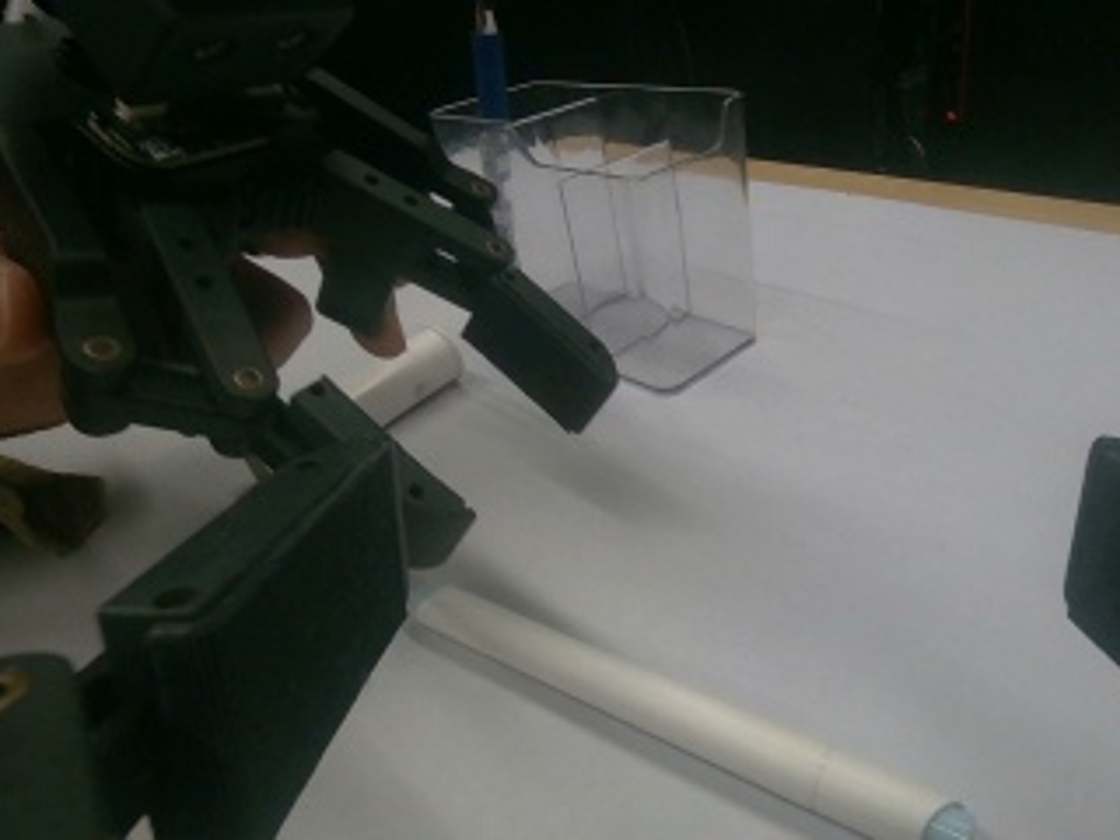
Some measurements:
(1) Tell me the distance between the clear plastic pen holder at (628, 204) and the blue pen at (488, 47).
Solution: 8.6 cm.
